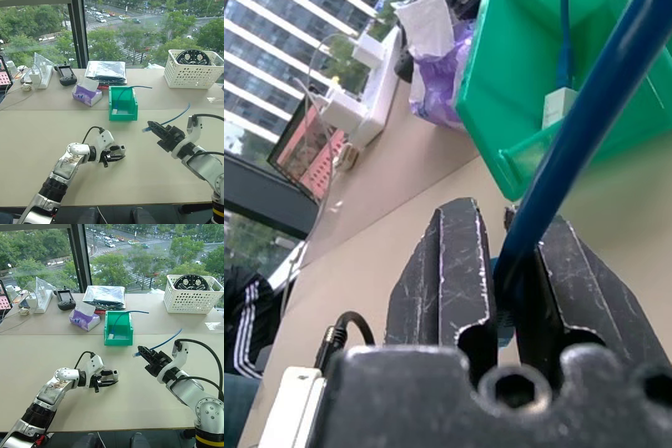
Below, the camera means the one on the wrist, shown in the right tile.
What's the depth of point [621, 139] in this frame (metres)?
Looks like 0.253 metres.
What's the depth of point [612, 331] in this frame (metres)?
Looks like 0.065 metres.
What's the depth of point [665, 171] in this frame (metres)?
Looks like 0.238 metres.
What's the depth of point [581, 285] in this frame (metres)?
Looks like 0.071 metres.
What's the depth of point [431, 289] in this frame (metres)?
Looks like 0.071 metres.
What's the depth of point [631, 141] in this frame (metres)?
Looks like 0.252 metres.
